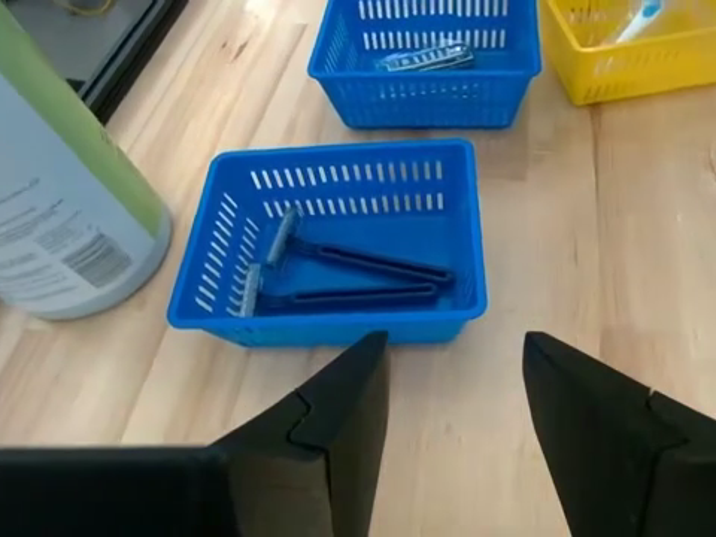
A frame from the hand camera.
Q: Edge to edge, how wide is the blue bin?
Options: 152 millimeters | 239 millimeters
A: 152 millimeters
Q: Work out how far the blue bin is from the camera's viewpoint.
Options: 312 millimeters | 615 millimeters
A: 312 millimeters
